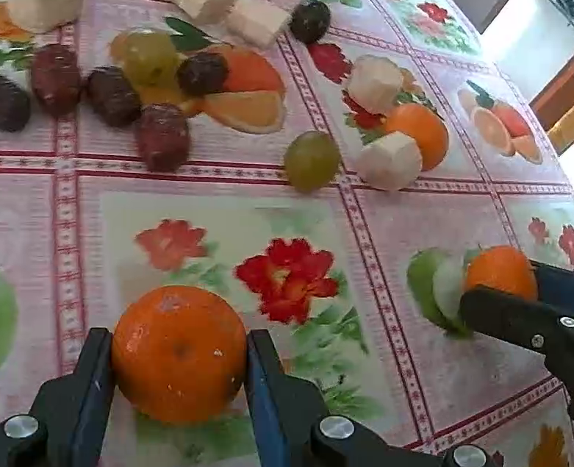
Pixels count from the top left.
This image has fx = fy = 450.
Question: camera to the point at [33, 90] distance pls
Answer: ~14.1 centimetres.

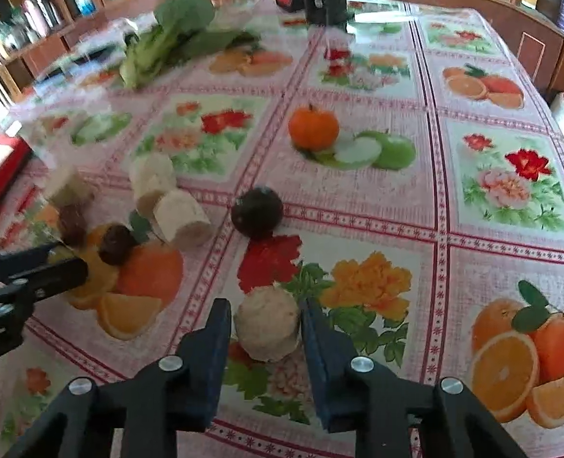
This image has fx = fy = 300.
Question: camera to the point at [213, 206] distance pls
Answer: ~18.0 centimetres.

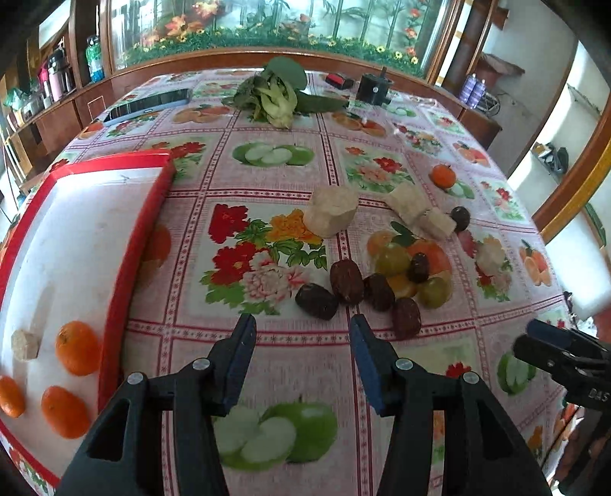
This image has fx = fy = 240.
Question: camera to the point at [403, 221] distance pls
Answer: ~20.9 centimetres.

